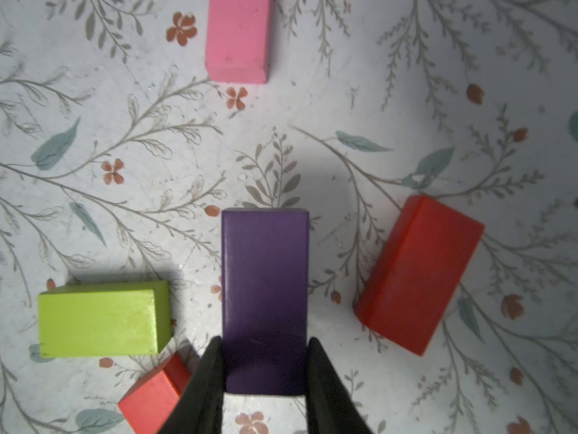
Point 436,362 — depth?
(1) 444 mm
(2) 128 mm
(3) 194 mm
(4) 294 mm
2
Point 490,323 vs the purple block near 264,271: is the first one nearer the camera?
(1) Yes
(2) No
2
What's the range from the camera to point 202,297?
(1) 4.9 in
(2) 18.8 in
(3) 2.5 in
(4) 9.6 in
1
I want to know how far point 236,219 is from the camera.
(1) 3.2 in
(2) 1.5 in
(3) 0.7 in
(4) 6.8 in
1
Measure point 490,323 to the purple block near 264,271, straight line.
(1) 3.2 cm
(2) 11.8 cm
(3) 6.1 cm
2
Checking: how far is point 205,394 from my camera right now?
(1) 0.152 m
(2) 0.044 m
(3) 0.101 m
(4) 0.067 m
4
